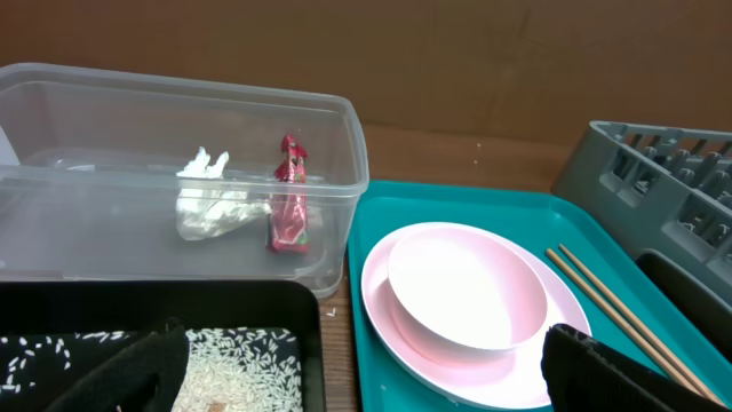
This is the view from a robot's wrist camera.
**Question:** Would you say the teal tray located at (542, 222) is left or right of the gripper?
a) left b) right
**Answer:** b

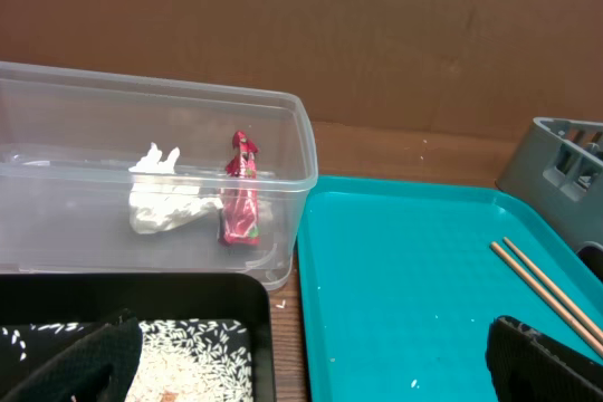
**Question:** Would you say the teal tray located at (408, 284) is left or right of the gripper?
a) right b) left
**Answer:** a

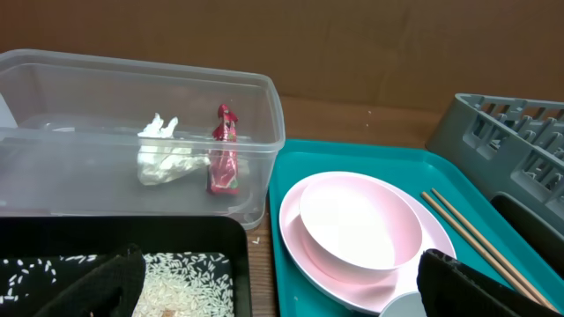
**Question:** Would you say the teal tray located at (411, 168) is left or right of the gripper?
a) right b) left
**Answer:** a

